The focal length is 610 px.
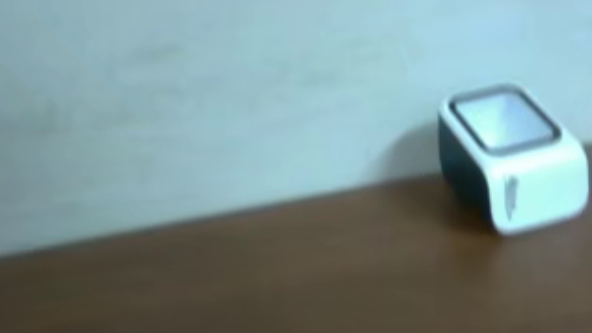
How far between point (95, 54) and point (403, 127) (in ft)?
1.012

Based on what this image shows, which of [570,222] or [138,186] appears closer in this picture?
[570,222]

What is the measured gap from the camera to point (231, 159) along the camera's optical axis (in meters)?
0.621

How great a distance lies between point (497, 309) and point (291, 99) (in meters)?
0.285

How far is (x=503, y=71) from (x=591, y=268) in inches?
9.23

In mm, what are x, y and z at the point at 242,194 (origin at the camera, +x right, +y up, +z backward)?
(-56, -31, -639)

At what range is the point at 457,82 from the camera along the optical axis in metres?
0.618

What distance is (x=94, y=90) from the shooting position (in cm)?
57.9

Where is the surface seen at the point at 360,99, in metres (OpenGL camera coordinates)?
(0.063, 0.065, -0.614)

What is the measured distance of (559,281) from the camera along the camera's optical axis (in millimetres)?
450

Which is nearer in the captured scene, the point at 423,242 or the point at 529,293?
the point at 529,293

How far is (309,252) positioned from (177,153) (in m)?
0.175

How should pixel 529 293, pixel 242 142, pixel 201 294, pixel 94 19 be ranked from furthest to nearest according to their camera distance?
pixel 242 142 → pixel 94 19 → pixel 201 294 → pixel 529 293

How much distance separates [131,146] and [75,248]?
0.123m

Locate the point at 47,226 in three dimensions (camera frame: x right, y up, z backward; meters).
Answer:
(-0.263, -0.063, -0.626)

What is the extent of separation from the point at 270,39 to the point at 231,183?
15.1 centimetres

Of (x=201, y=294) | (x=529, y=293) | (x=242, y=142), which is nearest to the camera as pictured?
(x=529, y=293)

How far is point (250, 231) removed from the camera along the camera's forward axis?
59.2 cm

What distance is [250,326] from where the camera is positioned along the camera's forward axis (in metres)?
0.453

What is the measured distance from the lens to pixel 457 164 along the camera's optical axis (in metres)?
0.564

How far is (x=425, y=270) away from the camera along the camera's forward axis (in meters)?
0.488

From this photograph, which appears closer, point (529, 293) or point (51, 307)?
point (529, 293)

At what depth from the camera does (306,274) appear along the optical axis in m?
0.508
